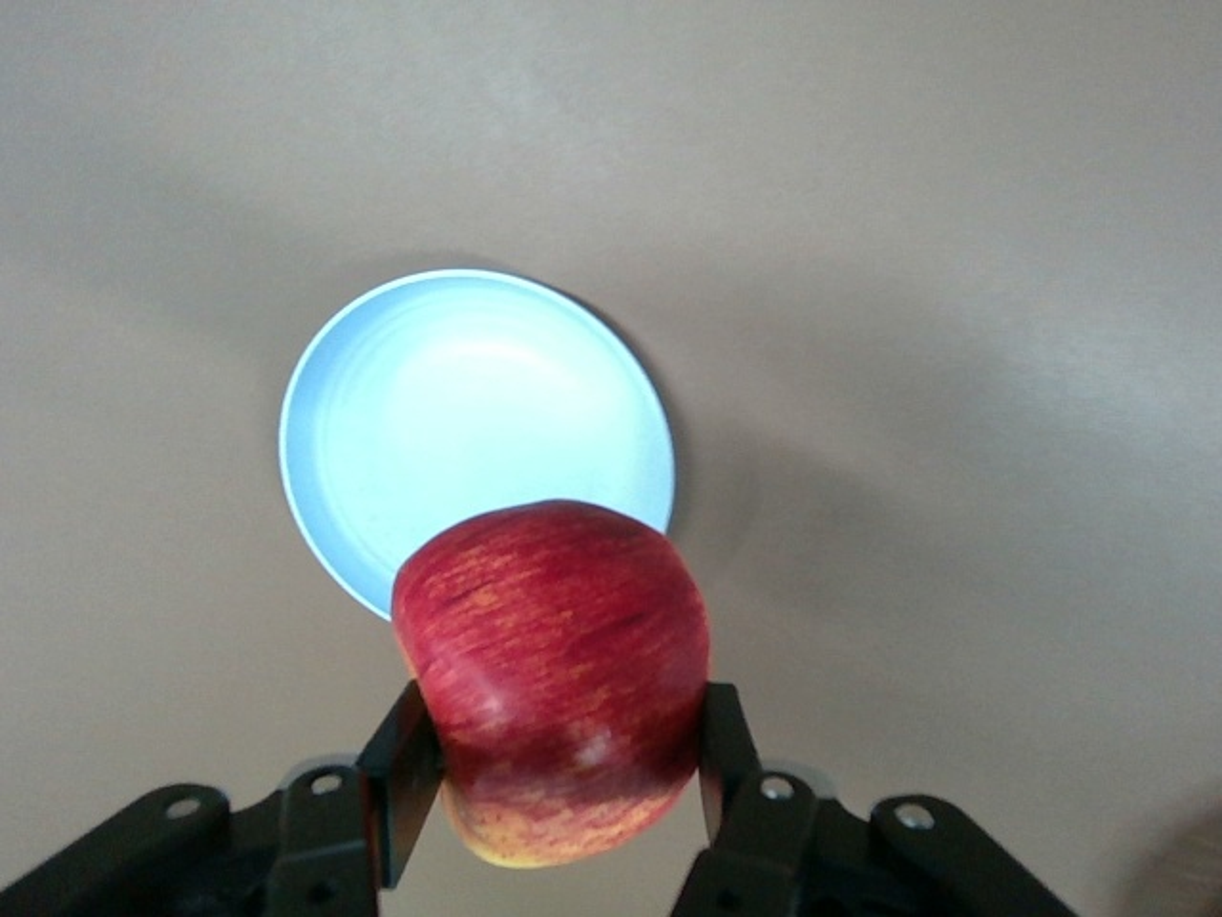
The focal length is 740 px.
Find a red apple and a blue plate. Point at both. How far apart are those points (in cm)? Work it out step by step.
Red apple: pixel (556, 677), depth ≈ 12.8 cm
Blue plate: pixel (461, 430), depth ≈ 38.2 cm
Offset in the image plane ≈ 8.9 cm
Depth offset = 38.2 − 12.8 = 25.4 cm
Straight-line distance = √(offset in the image plane² + depth offset²) = √(8.9² + 25.4²) = 26.9 cm
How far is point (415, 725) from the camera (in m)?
0.139
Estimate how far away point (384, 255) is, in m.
0.365
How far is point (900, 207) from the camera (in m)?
0.338
